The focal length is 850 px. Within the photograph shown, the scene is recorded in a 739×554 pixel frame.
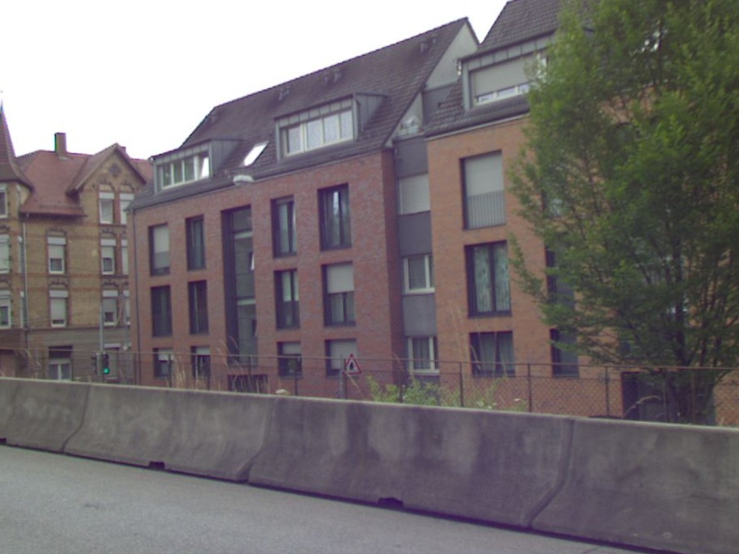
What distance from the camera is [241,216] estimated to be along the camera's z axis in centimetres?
3691

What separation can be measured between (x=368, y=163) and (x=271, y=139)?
725 centimetres

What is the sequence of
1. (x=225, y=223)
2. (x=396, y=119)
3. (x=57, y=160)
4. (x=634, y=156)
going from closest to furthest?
(x=634, y=156), (x=396, y=119), (x=225, y=223), (x=57, y=160)

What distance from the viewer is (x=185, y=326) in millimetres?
37191

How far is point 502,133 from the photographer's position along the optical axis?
2661 centimetres

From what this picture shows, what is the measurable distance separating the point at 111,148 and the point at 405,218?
30272mm

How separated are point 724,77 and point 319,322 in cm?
2358

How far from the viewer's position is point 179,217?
37.6 metres

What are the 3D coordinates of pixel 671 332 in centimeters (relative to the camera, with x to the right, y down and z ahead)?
(345, 63, 997)

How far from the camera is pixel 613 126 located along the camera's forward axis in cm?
1088

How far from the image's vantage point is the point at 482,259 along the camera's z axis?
27709 millimetres

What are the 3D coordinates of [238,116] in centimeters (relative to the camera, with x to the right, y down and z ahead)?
(-637, -752, 4109)

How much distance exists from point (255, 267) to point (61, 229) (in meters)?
22.8

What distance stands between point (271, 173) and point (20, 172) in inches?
963

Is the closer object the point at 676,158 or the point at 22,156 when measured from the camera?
the point at 676,158

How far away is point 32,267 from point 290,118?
2432 centimetres

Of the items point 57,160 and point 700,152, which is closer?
point 700,152

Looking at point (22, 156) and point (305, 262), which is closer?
point (305, 262)

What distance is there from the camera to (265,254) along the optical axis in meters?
33.8

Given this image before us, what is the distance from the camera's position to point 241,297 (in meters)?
35.5

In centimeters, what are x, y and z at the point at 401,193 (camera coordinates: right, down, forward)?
(109, -290, 3040)

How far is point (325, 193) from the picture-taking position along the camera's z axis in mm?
32308

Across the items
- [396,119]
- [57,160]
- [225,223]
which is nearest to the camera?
[396,119]
